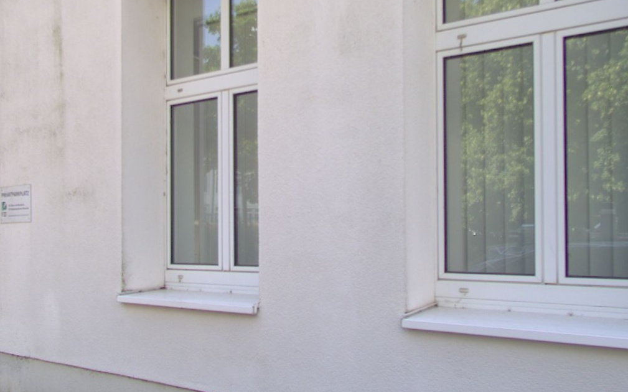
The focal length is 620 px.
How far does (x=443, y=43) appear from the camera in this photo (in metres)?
3.32

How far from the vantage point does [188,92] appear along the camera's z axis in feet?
14.1

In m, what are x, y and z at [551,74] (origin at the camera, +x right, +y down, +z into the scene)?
(1.30, -0.65, 3.56)

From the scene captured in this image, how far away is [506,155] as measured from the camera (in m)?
3.58

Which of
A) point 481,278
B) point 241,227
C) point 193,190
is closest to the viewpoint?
point 481,278

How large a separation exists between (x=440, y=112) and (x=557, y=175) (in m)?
0.65

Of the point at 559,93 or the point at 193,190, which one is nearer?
the point at 559,93

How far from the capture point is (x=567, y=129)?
11.1ft

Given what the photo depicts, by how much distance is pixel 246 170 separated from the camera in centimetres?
419

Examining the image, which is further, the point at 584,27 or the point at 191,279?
the point at 191,279

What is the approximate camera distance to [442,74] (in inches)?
130

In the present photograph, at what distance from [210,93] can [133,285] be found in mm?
1356

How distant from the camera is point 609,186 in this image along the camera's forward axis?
3.30m

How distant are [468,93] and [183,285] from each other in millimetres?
2244

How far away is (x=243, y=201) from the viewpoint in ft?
13.4

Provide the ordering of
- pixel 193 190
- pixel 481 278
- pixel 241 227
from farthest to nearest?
pixel 193 190 → pixel 241 227 → pixel 481 278

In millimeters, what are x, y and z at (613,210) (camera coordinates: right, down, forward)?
(1540, 77, 3334)

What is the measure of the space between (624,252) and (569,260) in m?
0.53

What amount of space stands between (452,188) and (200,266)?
2218 mm

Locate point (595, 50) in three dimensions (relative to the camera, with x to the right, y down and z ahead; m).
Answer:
(1.39, -0.70, 3.24)

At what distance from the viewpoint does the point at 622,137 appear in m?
3.38

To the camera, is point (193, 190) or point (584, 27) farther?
point (193, 190)

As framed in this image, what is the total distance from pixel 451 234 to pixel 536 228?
57 cm
